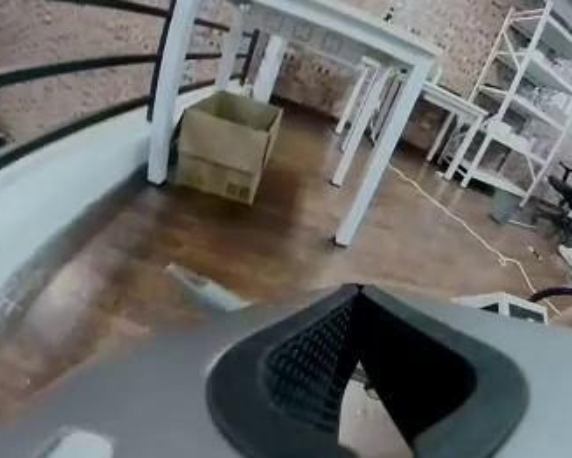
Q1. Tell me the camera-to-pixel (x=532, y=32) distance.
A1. about 1.35 m

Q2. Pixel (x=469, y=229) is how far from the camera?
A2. about 1.34 m

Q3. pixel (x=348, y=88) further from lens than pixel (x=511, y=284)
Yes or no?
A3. yes

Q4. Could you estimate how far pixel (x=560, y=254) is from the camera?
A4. about 1.41 m

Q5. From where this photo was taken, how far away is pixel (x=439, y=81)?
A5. about 2.00 m

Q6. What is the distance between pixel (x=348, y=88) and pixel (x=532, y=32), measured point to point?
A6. about 2.04 m

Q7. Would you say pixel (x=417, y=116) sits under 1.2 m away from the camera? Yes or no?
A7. no

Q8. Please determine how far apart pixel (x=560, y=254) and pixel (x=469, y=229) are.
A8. about 1.05 m

